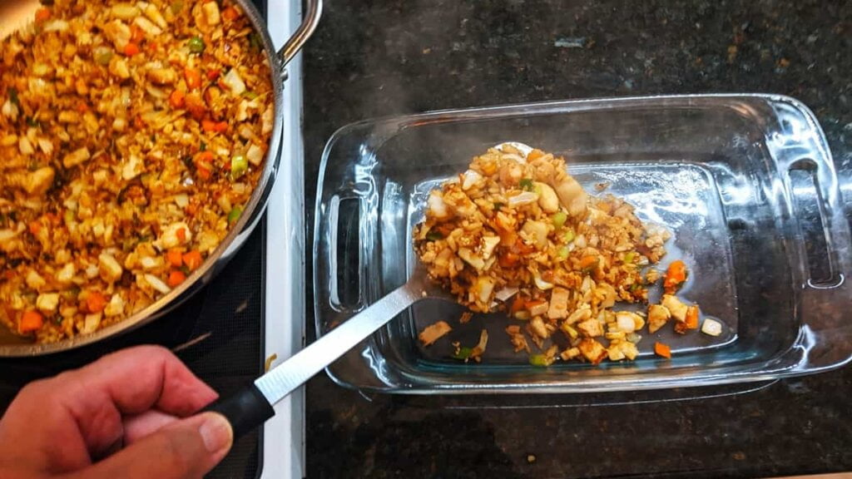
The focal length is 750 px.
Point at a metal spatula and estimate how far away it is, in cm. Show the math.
Pixel: (319, 354)
Edges: (227, 419), (430, 281)
Apparent span = √((430 - 227)² + (419 - 281)²) = 245 px
True span ≈ 14.5 cm
Distance = focal length × true span / apparent span = 750 × 14.5 / 245 = 44.4 cm
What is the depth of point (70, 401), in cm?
40.8
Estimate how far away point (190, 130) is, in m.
0.47
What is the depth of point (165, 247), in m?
0.44
